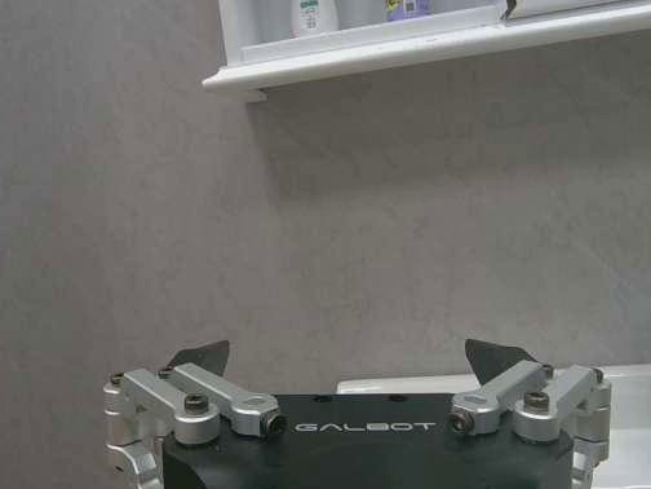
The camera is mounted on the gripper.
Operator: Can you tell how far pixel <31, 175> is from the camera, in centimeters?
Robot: About 69.0 centimeters from the camera.
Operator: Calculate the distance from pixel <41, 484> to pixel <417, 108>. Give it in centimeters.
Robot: 77.5 centimeters
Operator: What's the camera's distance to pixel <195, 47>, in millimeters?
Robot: Maybe 622 millimeters.
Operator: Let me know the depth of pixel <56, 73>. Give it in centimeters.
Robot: About 65.9 centimeters from the camera.
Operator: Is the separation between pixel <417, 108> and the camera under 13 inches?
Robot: No
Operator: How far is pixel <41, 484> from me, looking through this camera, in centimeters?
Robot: I'd estimate 77.6 centimeters.
